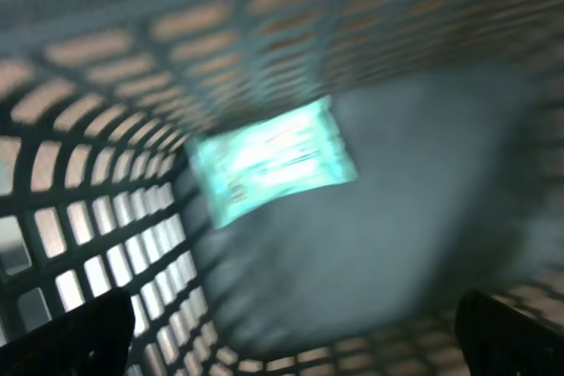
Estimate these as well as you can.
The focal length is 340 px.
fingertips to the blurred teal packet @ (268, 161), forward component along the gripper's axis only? 20.9 centimeters.
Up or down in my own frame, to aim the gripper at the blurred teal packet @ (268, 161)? Down.
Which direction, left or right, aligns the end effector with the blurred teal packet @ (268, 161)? Left.
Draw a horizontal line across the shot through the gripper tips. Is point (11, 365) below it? Yes.
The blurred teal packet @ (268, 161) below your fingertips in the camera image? No.
